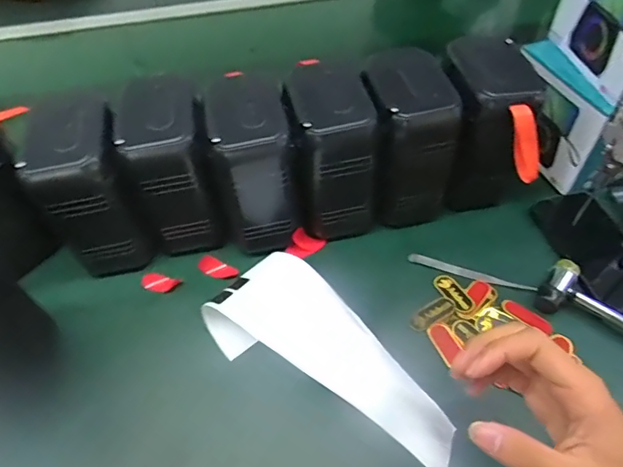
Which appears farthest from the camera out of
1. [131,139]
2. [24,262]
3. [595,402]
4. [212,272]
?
[24,262]

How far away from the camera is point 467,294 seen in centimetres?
48.1

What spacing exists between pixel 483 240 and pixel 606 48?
0.713 feet

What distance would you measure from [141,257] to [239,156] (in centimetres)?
17.3

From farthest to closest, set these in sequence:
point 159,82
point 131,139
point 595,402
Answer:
point 159,82 → point 131,139 → point 595,402

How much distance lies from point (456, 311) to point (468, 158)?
15.3cm

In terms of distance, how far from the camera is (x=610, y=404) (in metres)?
0.282

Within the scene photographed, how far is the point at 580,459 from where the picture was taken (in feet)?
0.907

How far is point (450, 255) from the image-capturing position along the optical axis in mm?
502

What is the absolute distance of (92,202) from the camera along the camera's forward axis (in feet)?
1.365

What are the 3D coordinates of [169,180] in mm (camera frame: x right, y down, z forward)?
(-127, -48, 427)

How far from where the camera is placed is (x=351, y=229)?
1.752 feet

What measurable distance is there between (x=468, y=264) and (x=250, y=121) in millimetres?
266

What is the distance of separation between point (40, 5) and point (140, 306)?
82.7 centimetres

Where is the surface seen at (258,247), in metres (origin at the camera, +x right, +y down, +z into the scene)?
(-0.057, 0.016, 0.512)

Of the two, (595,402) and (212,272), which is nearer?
(595,402)

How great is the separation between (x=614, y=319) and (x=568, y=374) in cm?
20.2

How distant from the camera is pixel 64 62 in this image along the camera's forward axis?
88.2 cm

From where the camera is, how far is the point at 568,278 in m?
0.469

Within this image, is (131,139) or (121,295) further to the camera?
(121,295)

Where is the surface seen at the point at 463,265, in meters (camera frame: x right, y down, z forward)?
(0.160, 0.033, 0.499)

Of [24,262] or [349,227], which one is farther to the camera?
[24,262]

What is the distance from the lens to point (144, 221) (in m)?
0.483
